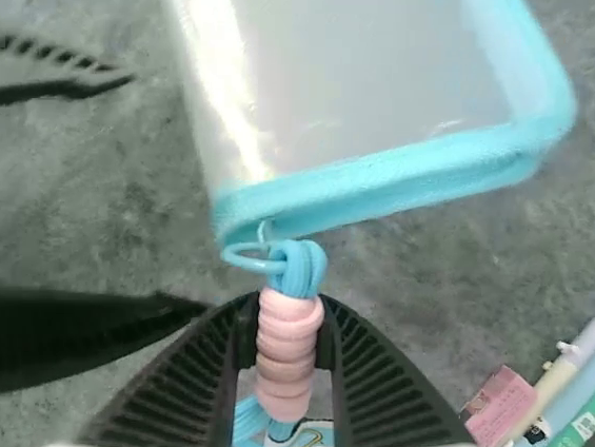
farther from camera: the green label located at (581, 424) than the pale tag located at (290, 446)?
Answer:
yes
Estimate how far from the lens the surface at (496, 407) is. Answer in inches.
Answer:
8.9 in
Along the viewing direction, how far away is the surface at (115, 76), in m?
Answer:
0.140 m
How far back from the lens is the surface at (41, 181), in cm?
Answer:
22.6 cm
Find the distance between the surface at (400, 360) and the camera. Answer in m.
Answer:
0.103 m
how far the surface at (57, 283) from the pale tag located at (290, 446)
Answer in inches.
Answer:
5.6 in
